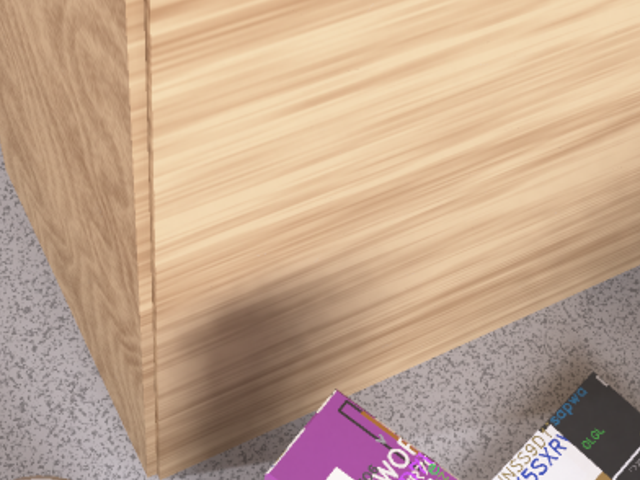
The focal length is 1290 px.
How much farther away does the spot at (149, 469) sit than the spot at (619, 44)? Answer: 15.7 centimeters
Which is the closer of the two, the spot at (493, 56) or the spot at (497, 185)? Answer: the spot at (493, 56)
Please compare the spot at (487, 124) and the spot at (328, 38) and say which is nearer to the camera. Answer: the spot at (328, 38)
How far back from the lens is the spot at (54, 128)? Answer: 46.8 centimeters
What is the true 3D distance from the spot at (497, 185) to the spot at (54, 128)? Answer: 16.4 centimeters
